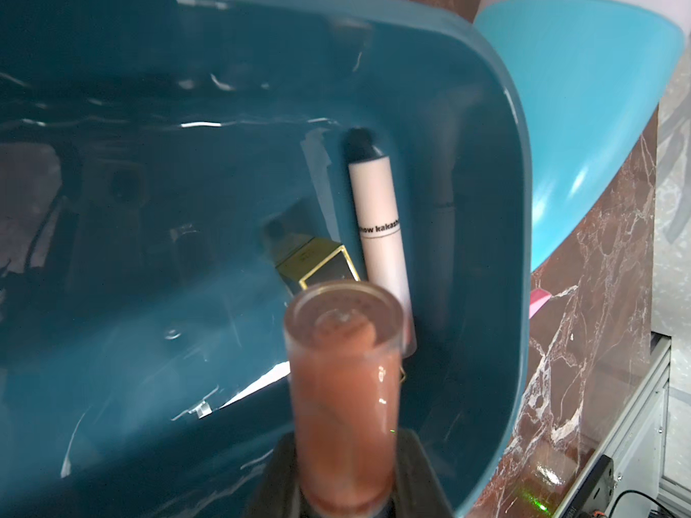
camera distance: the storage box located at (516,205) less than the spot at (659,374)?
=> Yes
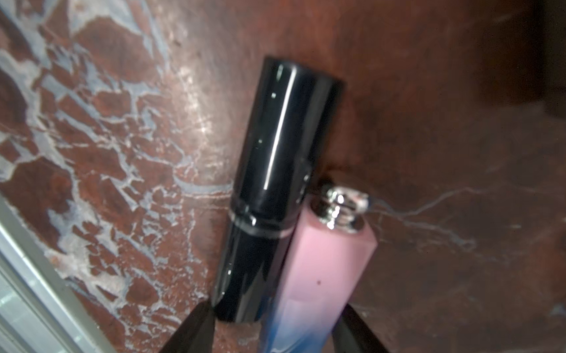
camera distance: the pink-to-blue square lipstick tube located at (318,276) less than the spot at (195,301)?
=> Yes
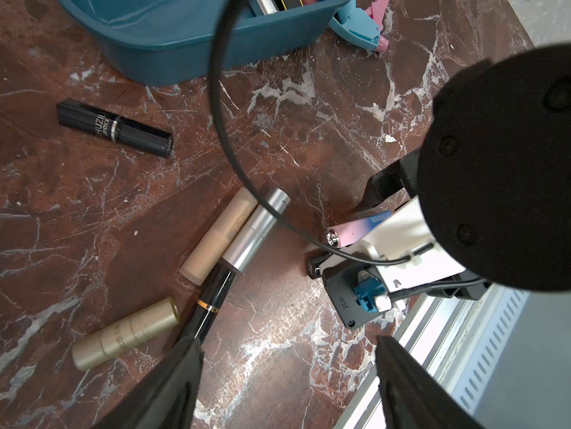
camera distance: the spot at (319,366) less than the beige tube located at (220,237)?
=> No
